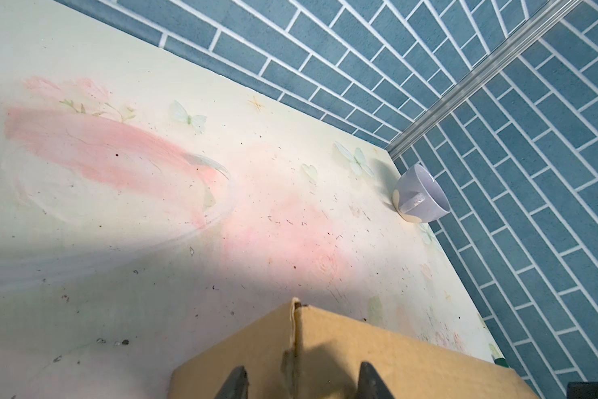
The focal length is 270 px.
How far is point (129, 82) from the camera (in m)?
0.30
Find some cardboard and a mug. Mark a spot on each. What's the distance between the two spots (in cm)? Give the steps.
Cardboard: pixel (300, 351), depth ≈ 9.2 cm
Mug: pixel (419, 200), depth ≈ 51.6 cm
Difference in the image plane ≈ 23.9 cm
Depth difference = 51.6 - 9.2 = 42.4 cm
Straight-line distance = √(difference in the image plane² + depth difference²) = √(23.9² + 42.4²) = 48.7 cm
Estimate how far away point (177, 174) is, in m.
0.28
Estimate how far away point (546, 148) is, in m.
0.59
